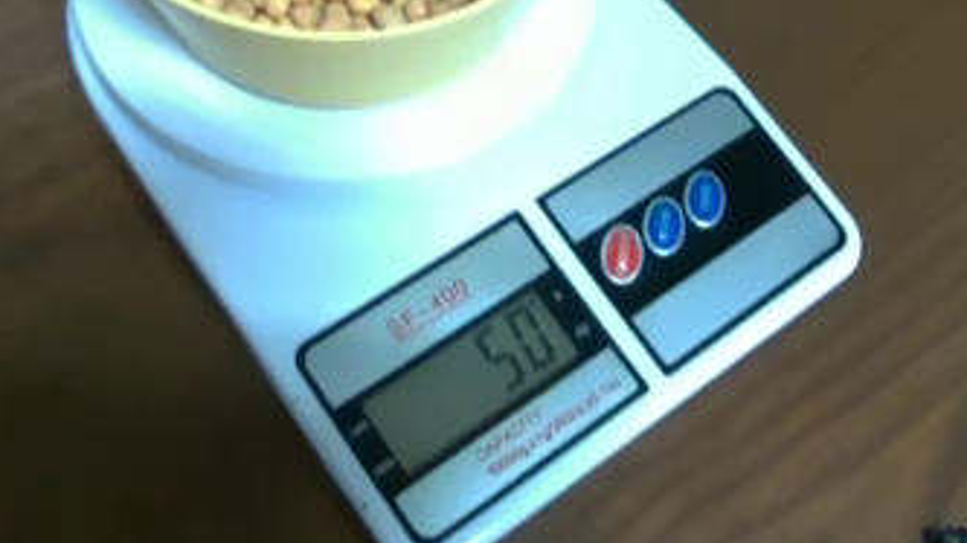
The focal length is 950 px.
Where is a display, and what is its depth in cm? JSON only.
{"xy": [492, 367], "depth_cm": 22.7}
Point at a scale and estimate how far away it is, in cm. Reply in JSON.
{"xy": [503, 251], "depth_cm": 23.6}
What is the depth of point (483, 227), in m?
0.238
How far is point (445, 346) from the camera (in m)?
0.226
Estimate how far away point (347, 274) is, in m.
0.229
